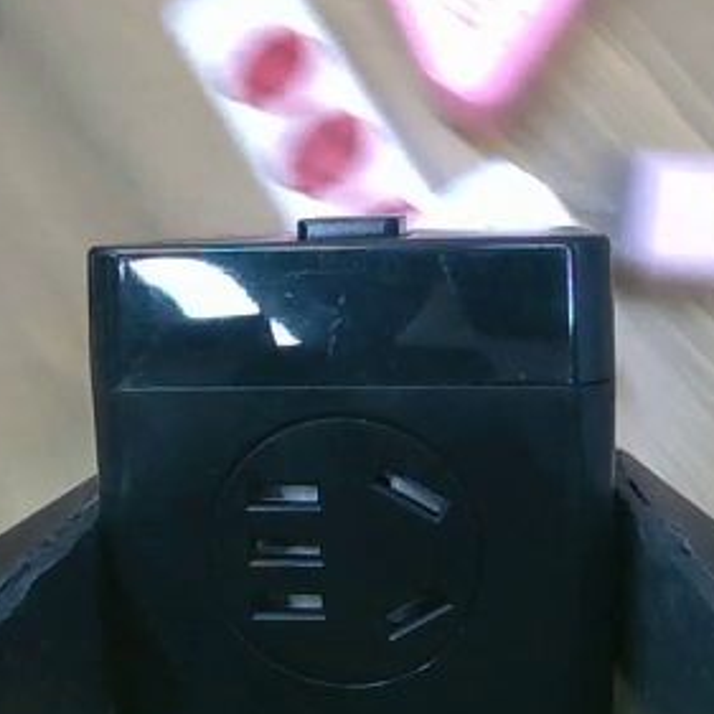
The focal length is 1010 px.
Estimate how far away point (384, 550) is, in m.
0.113
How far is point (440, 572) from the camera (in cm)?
11.2
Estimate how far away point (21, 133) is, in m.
0.424
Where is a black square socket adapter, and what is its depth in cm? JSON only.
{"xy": [359, 412], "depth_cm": 11.1}
